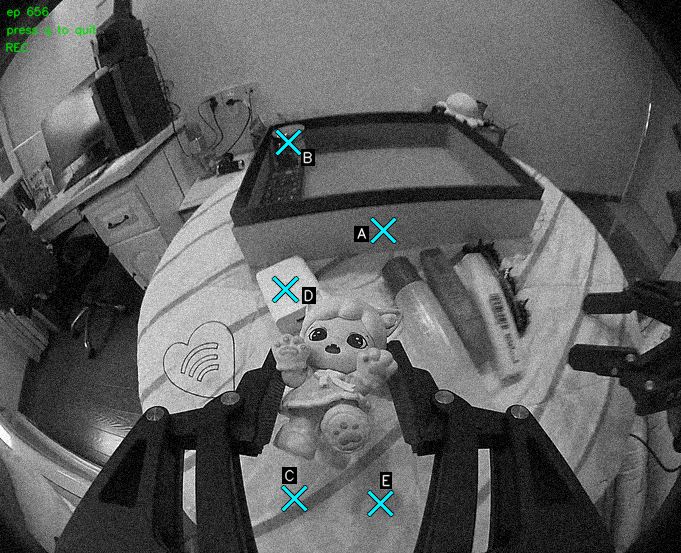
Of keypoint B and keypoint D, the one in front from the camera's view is keypoint D.
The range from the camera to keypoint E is 10.0 centimetres.
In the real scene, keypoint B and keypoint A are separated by 19.5 centimetres, point to point.
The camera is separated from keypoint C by 10.5 centimetres.
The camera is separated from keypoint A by 20.4 centimetres.
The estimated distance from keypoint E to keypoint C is 4.7 centimetres.
